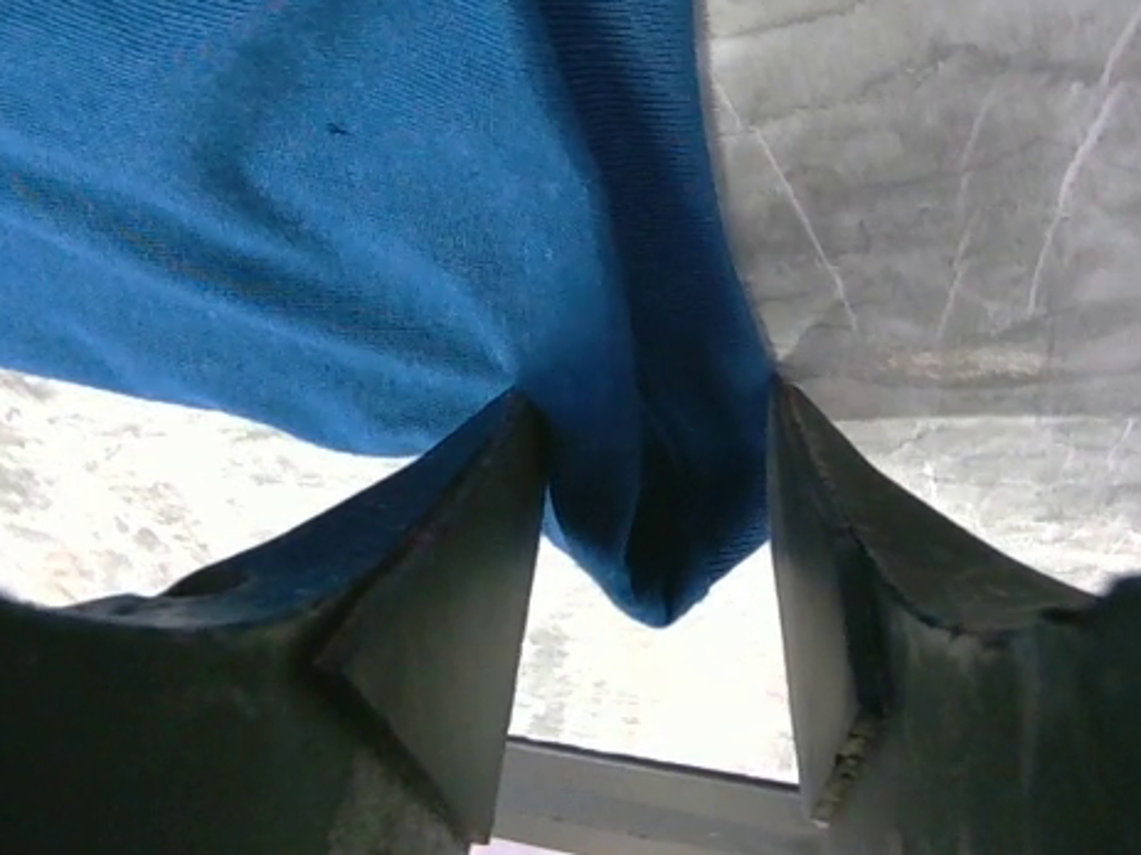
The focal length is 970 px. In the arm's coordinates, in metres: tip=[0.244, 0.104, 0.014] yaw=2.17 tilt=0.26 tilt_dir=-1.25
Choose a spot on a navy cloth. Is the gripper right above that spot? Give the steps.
Navy cloth: pixel (294, 117)
Where the gripper would land: (655, 405)
Gap right in the picture: about -0.044 m
Gap up in the picture: about 0.048 m
Picture right, in the arm's axes = (cos(yaw), sin(yaw)) = (cos(2.17), sin(2.17)) = (-0.564, 0.826)
Picture up, in the arm's axes = (-sin(yaw), cos(yaw)) = (-0.826, -0.564)
Move = gap right * picture right + gap up * picture up = -0.044 * (-0.564, 0.826) + 0.048 * (-0.826, -0.564) = (-0.015, -0.063) m
Goal = tip + move = (0.244, 0.104) + (-0.015, -0.063) = (0.229, 0.041) m
Length of the move = sqrt((-0.015)^2 + (-0.063)^2) = 0.065 m
Lined up (within 0.02 m)? 0.065 >= 0.02, so no
